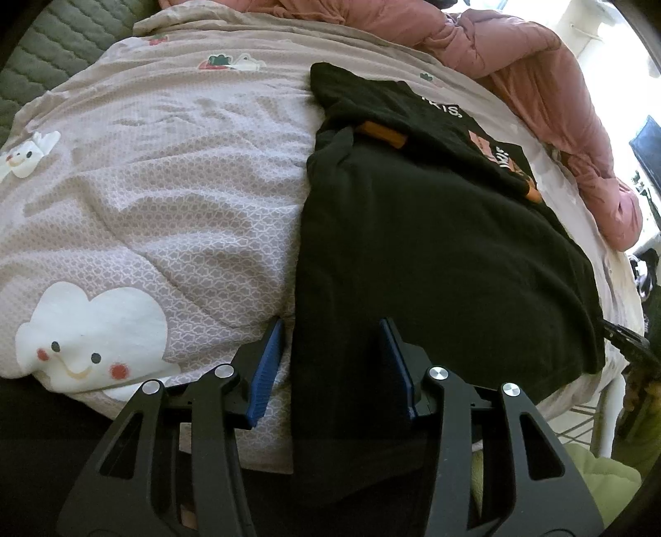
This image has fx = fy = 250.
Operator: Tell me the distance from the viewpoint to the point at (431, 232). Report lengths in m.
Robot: 0.155 meters, roughly.
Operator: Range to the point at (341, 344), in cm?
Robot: It's roughly 10.6 centimeters from the lens.
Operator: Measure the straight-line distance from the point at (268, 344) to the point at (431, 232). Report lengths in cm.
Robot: Close to 12.0 centimeters.
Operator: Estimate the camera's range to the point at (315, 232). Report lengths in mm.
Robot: It's 124 millimeters away.
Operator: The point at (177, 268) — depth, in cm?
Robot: Estimated at 9.8 centimeters.
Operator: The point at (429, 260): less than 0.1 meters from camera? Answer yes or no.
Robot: no
